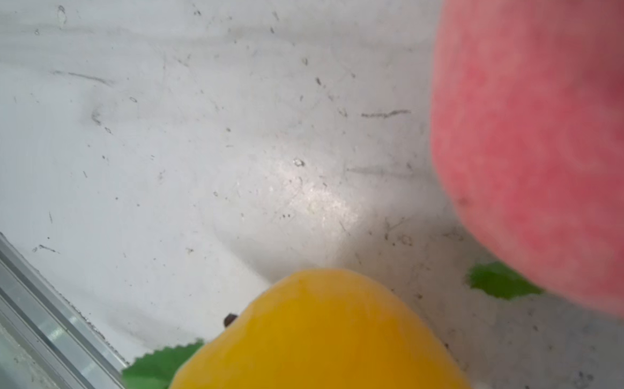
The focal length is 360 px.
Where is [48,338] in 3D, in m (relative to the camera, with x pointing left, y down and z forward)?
(0.162, 0.084, 0.225)

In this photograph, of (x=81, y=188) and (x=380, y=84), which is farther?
(x=81, y=188)

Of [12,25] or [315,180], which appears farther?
[12,25]

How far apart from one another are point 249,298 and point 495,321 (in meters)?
0.08

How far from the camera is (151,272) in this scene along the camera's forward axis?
16.0 cm

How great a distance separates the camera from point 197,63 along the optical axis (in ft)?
0.41

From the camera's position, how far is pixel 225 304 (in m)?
0.14

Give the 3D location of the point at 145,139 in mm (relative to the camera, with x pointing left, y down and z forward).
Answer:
(64, -19, 144)

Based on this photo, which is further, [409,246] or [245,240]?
[245,240]

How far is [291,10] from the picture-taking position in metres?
0.10

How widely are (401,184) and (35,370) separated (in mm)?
278

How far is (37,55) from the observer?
168mm

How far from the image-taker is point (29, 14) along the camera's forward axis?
16.4 cm

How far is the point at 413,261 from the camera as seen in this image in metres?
0.10

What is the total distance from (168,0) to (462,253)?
0.391 ft

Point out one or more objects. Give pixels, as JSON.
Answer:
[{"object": "yellow peach", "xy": [324, 345]}]

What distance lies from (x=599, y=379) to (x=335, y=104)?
0.10 meters

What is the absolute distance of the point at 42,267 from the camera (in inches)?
8.21
